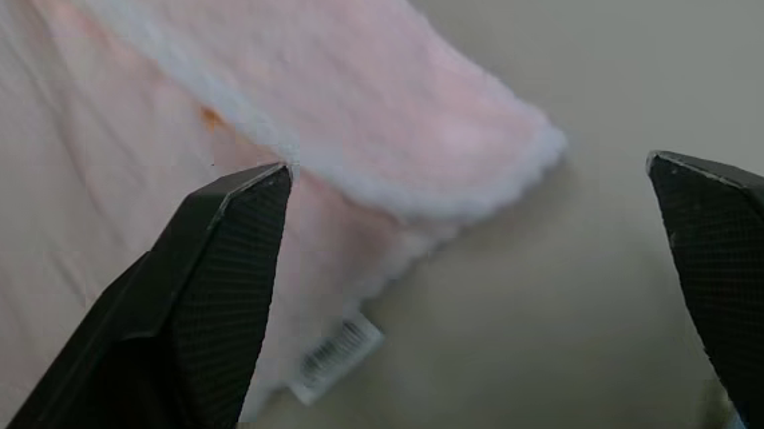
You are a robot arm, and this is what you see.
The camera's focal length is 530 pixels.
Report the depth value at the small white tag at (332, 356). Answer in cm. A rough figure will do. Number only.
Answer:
12
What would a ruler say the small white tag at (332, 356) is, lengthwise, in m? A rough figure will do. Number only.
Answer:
0.02
